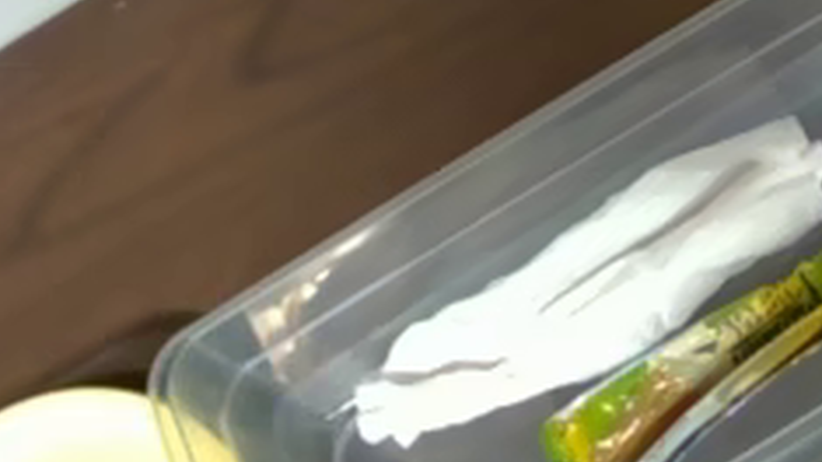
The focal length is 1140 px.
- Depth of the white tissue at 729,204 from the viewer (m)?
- That's 0.42 m.
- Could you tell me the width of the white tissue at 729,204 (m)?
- I'd say 0.05 m.
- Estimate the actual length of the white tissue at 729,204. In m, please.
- Somewhere around 0.20 m.
